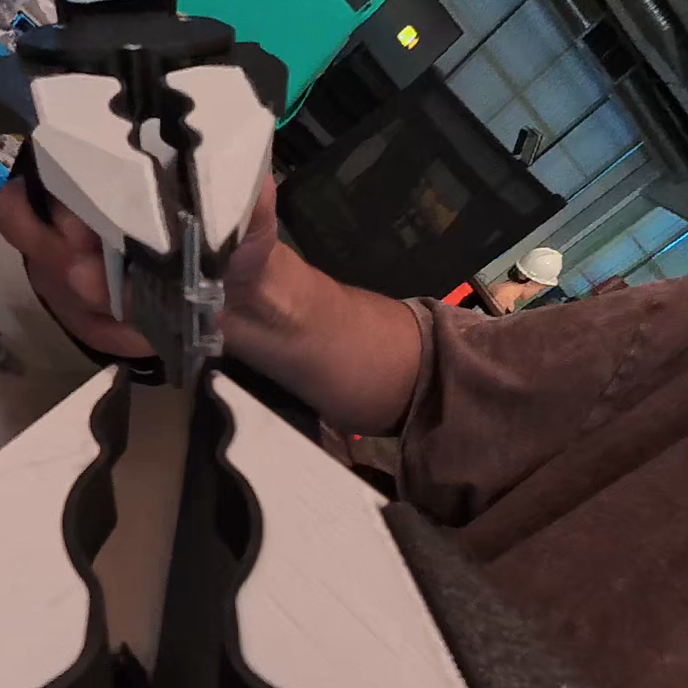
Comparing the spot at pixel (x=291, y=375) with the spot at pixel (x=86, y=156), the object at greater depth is the spot at pixel (x=291, y=375).
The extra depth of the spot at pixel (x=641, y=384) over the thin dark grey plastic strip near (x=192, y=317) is 29.9 centimeters.
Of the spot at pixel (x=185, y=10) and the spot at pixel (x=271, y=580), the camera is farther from the spot at pixel (x=185, y=10).
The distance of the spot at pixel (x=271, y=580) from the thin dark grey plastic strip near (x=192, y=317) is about 6.4 centimeters.
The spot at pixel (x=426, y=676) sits 7.0 centimeters from the camera.
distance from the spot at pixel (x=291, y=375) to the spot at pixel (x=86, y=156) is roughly 26.4 centimeters
